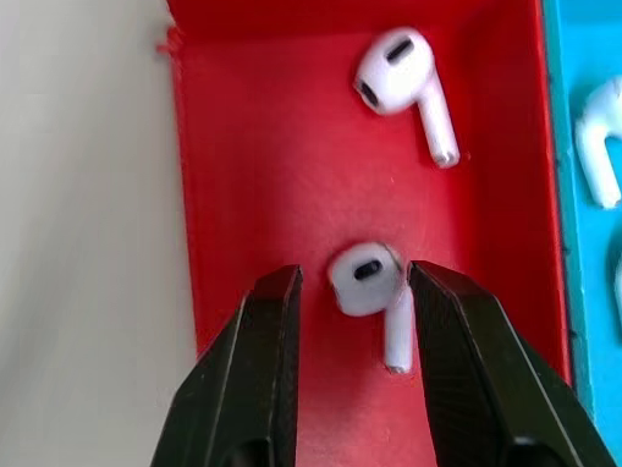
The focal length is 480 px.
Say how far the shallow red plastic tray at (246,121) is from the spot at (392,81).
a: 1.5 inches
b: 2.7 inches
a
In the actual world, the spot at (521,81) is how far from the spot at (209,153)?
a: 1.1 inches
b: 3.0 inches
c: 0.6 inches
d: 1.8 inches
b
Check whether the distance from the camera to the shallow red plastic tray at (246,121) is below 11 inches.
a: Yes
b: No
a
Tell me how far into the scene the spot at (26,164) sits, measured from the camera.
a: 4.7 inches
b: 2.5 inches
a
